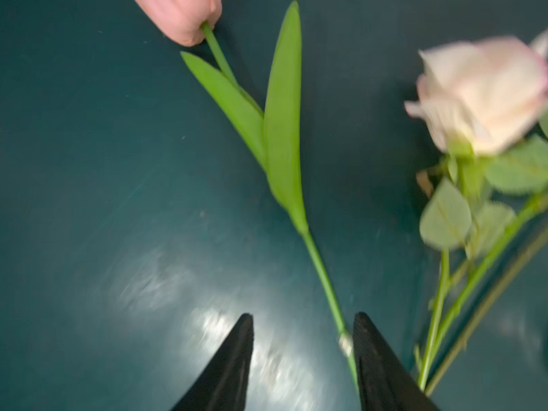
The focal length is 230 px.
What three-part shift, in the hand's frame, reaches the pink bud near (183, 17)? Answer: 2.3 inches left / 4.4 inches up / 2.9 inches forward
